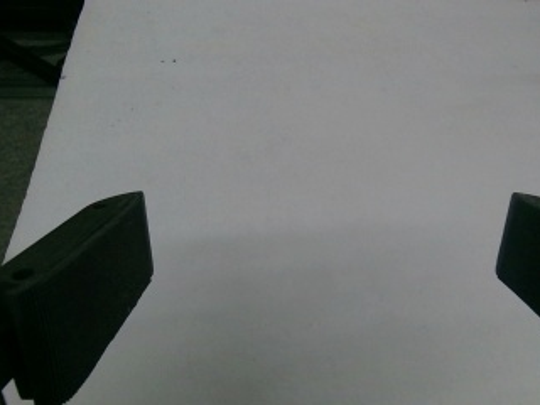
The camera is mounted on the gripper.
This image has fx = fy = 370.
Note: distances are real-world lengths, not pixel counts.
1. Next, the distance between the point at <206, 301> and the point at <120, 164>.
8.7cm.
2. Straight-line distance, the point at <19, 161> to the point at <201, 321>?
108.5cm.
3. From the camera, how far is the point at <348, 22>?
29.3cm.
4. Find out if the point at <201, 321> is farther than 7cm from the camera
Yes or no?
Yes.
